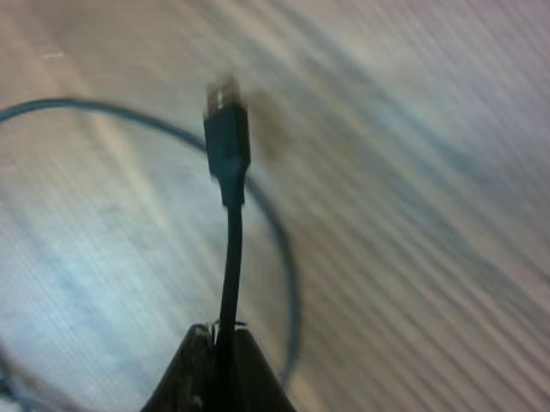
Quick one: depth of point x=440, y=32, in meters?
Point x=440, y=32 sits about 0.176 m away.

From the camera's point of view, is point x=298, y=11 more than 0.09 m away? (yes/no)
Yes.

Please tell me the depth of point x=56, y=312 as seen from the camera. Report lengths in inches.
8.1 in, roughly.

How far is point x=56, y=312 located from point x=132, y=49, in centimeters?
I get 14.6 cm.

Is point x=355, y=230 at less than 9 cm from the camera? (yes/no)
No.

